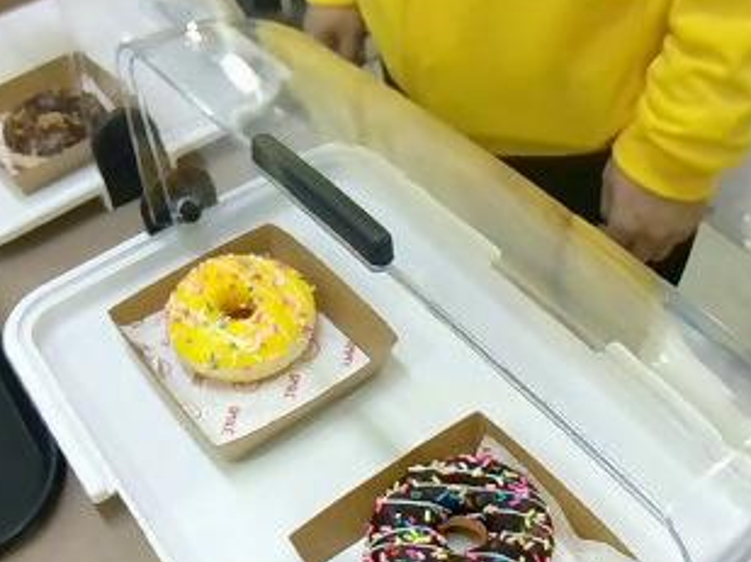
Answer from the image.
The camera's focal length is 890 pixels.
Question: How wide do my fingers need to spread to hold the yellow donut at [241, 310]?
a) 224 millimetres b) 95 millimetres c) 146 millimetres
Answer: b

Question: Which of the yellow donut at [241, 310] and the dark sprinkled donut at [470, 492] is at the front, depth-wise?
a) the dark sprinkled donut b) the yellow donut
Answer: a

